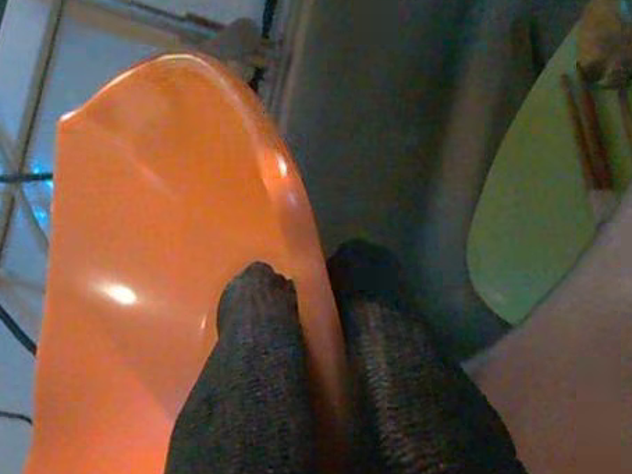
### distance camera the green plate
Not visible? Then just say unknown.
It's 0.389 m away.

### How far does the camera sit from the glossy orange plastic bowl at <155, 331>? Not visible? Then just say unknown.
It's 0.196 m away.

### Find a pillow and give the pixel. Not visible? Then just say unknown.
unknown

